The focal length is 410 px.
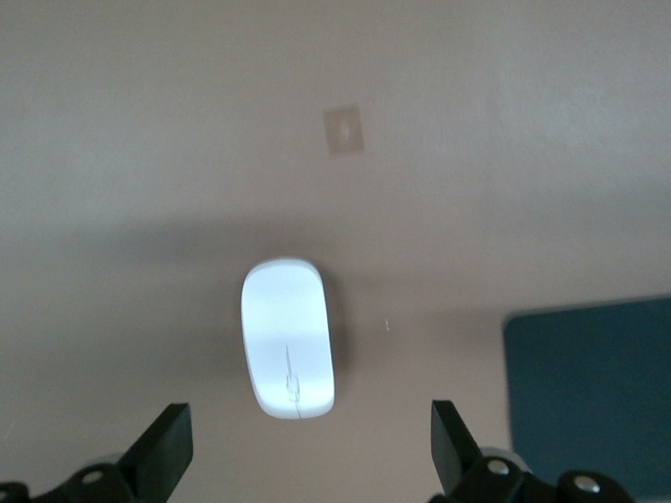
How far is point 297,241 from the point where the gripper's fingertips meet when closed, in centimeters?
13.6

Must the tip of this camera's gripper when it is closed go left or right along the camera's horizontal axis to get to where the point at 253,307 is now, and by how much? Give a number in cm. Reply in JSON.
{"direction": "left", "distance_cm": 4.7}

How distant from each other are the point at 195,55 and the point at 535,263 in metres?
0.26

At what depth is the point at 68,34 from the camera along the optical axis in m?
0.26

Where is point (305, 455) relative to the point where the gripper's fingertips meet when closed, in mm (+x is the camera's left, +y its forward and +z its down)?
(15, 148, 92)

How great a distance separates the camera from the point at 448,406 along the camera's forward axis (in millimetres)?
142

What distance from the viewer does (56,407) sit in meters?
0.32

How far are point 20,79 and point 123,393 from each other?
0.23 metres

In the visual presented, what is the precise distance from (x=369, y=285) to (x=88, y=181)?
0.21 metres

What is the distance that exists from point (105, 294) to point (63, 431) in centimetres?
12.3

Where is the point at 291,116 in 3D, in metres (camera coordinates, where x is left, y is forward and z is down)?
(0.030, 0.262, -0.090)

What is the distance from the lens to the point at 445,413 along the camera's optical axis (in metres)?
0.14

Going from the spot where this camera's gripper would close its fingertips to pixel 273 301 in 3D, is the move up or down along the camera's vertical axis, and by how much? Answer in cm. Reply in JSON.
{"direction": "up", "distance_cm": 3.2}

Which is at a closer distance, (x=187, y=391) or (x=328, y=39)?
(x=328, y=39)

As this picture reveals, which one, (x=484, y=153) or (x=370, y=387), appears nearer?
(x=484, y=153)

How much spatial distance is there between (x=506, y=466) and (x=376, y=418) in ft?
0.69

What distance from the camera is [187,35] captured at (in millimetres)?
255

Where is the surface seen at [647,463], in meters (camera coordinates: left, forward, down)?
(-0.227, 0.297, 0.153)

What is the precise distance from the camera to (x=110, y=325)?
0.980 ft

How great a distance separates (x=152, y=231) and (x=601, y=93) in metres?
0.31

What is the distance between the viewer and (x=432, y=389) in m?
0.29

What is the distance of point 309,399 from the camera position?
11.42 inches

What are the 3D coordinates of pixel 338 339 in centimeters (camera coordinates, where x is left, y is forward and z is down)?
(0.0, 29.1, 5.9)

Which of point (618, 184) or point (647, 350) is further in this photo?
point (647, 350)

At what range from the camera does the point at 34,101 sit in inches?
10.57
